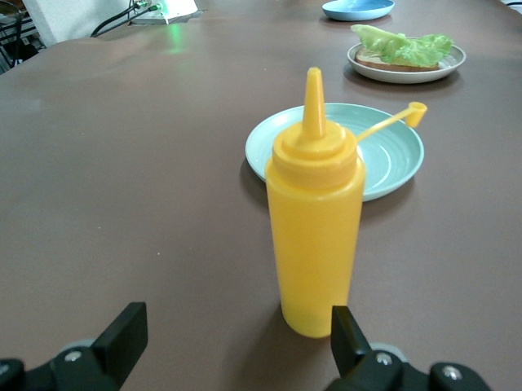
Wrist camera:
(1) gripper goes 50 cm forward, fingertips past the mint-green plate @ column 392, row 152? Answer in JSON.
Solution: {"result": true}
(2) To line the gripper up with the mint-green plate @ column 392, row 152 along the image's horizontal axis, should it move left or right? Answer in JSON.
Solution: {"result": "right"}
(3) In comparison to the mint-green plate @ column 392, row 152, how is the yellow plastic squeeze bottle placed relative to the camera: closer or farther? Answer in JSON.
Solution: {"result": "closer"}
